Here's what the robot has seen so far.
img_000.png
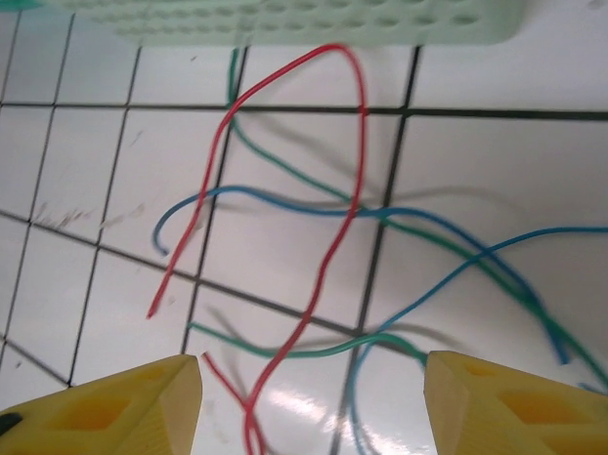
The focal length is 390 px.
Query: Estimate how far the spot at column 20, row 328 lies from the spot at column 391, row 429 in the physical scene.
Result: 0.306 m
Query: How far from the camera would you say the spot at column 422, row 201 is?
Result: 0.161 m
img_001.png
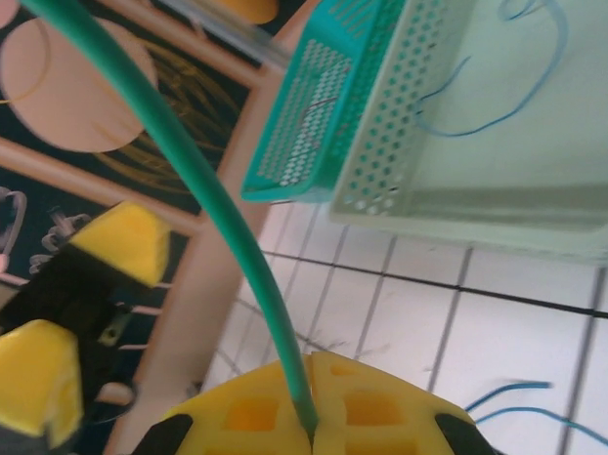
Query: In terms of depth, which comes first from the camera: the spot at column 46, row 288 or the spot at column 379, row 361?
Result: the spot at column 46, row 288
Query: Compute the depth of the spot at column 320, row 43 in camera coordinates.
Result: 0.649 m
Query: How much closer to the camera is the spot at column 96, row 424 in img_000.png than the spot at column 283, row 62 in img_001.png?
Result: 0.782 m
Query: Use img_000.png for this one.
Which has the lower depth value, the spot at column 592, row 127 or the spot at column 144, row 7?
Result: the spot at column 592, row 127
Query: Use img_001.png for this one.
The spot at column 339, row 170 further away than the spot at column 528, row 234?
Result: yep
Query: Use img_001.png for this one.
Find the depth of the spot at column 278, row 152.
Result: 0.624 m
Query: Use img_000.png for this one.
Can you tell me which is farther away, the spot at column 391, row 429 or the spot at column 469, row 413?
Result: the spot at column 391, row 429
